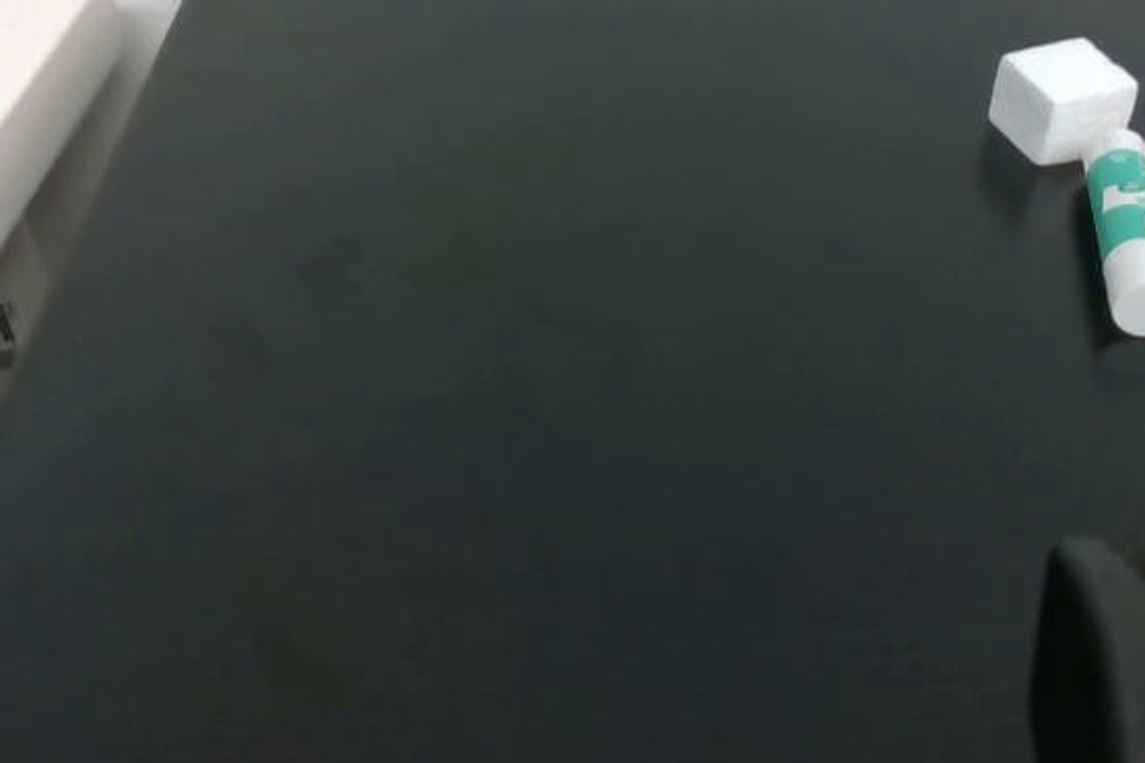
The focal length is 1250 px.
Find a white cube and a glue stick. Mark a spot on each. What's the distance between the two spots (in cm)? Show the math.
White cube: pixel (1061, 91), depth ≈ 43.2 cm
Glue stick: pixel (1139, 264), depth ≈ 37.0 cm
Offset in the image plane ≈ 6.2 cm
Depth offset = 43.2 - 37.0 = 6.2 cm
Straight-line distance = √(offset in the image plane² + depth offset²) = √(6.2² + 6.2²) = 8.8 cm
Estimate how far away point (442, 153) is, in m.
0.441
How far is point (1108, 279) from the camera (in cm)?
37.8
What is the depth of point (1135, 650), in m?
0.089
